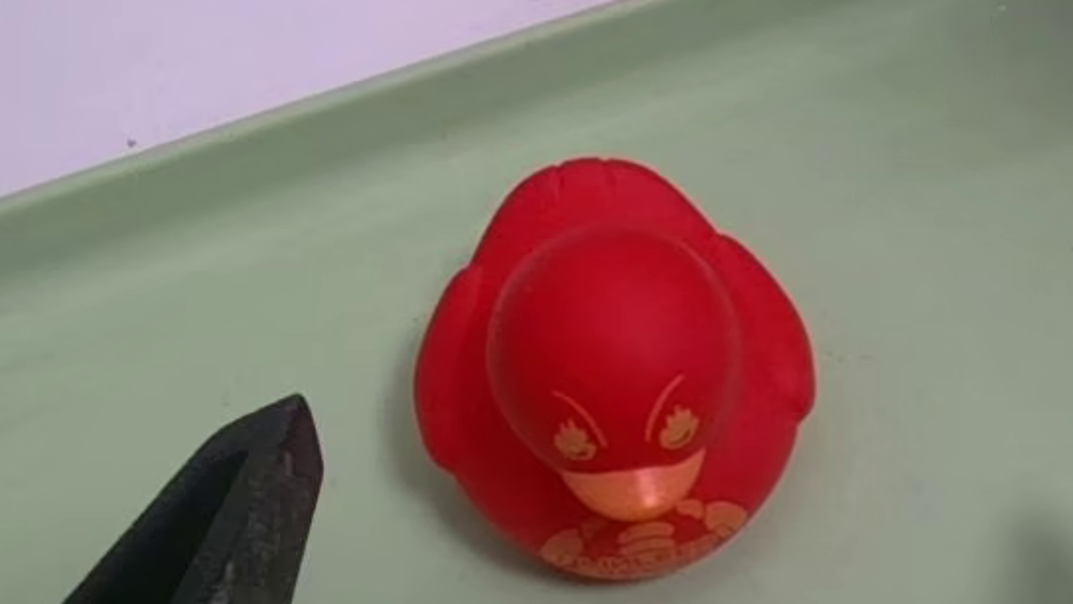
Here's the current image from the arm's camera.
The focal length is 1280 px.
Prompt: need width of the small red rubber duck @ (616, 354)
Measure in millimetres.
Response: ~46mm

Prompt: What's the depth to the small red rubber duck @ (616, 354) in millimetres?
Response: ~127mm

